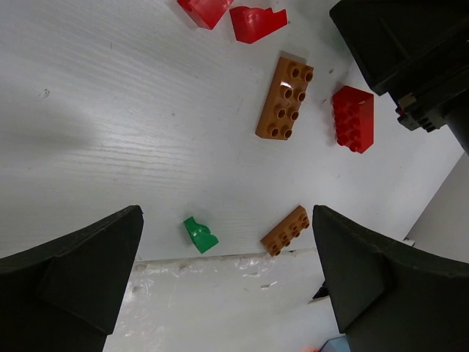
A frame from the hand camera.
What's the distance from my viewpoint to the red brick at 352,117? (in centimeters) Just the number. 26.9
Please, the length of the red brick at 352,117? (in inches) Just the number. 2.6
